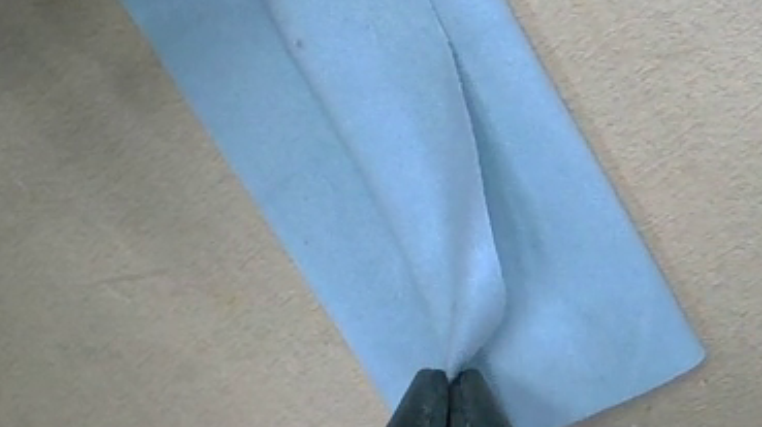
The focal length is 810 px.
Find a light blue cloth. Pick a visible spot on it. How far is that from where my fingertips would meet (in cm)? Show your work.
Where the fingertips would meet: pixel (449, 386), depth ~ 15.0 cm
Light blue cloth: pixel (333, 29), depth ~ 14.7 cm
Ahead = object depth - fingertip depth = 14.7 - 15.0 = -0.3 cm
Right of the fingertips ~ -2.1 cm
Down from the fingertips ~ -6.5 cm
Total distance = sqrt(ahead**2 + right**2 + down**2) = sqrt((-0.3)**2 + (-2.1)**2 + (-6.5)**2) = 6.8 cm
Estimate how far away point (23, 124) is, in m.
0.169
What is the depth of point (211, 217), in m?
0.166
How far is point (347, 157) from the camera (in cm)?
15.6
